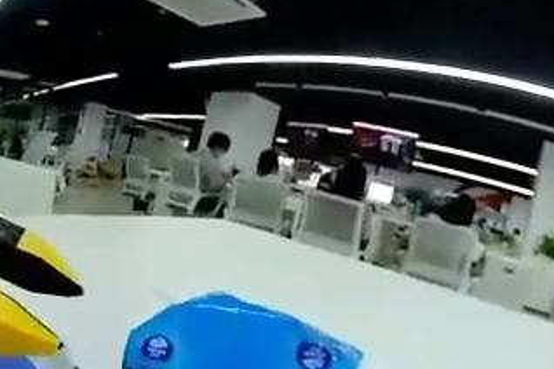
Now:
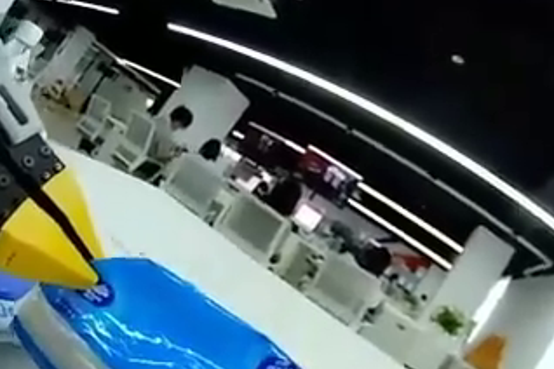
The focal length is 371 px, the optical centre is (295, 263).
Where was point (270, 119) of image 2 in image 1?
[307, 112]
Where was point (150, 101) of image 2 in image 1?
[185, 142]
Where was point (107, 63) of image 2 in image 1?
[129, 124]
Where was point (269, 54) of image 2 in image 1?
[277, 53]
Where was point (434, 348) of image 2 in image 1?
[547, 281]
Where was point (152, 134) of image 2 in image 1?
[198, 171]
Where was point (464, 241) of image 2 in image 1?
[535, 162]
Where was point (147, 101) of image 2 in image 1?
[182, 143]
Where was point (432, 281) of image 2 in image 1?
[520, 212]
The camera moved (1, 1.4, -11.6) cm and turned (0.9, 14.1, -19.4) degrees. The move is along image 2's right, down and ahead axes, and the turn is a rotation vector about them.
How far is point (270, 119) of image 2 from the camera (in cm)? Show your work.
Same point in image 1: (307, 112)
Lens distortion: too large to triangulate
Depth by eye ≈ 454.7 cm
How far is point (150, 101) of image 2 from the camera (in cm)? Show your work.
Same point in image 1: (185, 142)
Lens distortion: too large to triangulate
Depth by eye ≈ 430.6 cm
